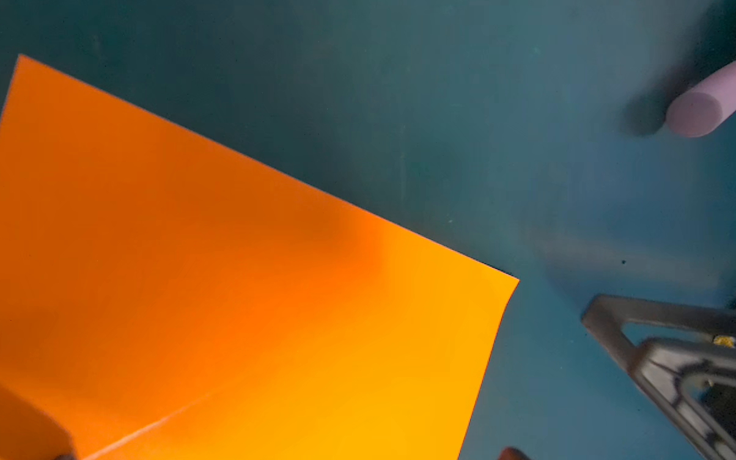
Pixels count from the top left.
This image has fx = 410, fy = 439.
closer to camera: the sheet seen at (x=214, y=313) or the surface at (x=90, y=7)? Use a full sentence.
Of the sheet seen at (x=214, y=313) and the surface at (x=90, y=7), the one in front from the camera's view is the surface at (x=90, y=7).

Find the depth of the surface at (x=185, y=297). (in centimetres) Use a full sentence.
The distance between the lens and the surface at (x=185, y=297) is 9.5 centimetres.

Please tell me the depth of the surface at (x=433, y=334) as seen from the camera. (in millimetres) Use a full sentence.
The camera is separated from the surface at (x=433, y=334) by 170 millimetres.

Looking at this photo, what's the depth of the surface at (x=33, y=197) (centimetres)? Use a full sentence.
In camera coordinates, the surface at (x=33, y=197) has a depth of 7.0 centimetres.

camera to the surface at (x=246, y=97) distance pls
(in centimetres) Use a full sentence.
The distance from the camera to the surface at (x=246, y=97) is 9.9 centimetres.

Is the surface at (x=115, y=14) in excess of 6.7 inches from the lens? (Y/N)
N

